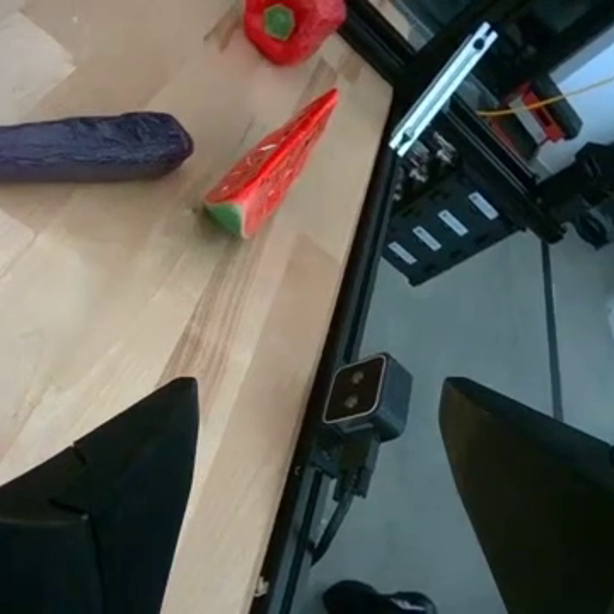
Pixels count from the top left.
Approaching the slice near (273, 162) to sweep it over to the eggplant near (38, 147): come at it from the right or left, in camera terms?
(a) left
(b) right
b
Between the claim that the eggplant near (38, 147) is further left than the slice near (273, 162) and the claim that the slice near (273, 162) is further left than the eggplant near (38, 147), which is mistaken, the first claim or the second claim?
(a) the second claim
(b) the first claim
a
